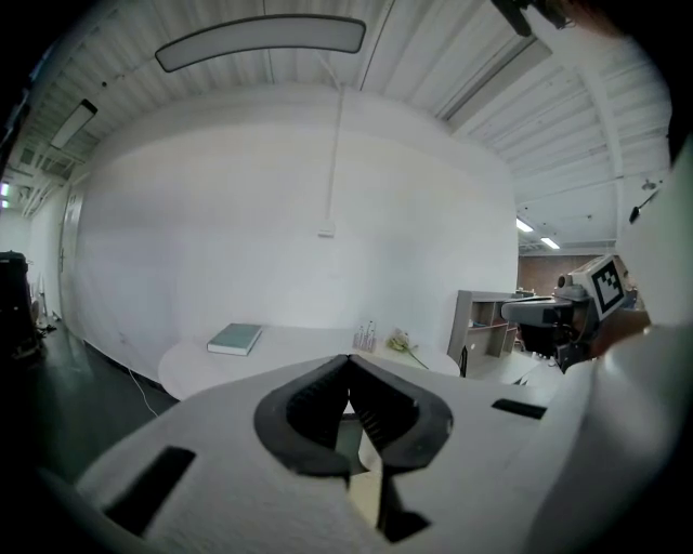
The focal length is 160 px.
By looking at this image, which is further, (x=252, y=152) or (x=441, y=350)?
(x=441, y=350)

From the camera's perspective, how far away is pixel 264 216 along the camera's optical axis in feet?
2.717

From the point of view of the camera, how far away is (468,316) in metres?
0.894

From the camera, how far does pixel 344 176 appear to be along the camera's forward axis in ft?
2.894

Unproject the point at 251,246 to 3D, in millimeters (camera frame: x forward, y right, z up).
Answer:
(823, -529, 165)

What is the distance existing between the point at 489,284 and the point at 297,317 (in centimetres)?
146.0

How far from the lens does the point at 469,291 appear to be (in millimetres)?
910

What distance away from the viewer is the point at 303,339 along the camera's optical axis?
0.744 metres

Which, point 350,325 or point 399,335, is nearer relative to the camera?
point 399,335

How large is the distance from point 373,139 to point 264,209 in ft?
2.745

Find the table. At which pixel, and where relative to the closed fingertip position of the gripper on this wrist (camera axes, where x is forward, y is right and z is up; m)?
(270,352), offset (0.474, -0.317, -0.253)

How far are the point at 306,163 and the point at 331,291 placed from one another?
0.773 m

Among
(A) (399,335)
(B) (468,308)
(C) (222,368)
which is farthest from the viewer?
(B) (468,308)

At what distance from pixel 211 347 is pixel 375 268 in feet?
2.849

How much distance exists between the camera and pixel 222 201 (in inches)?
30.71

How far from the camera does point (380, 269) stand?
0.932m

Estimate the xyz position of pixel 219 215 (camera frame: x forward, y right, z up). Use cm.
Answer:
(78.2, -74.9, 35.3)

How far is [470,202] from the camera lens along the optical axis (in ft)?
3.340
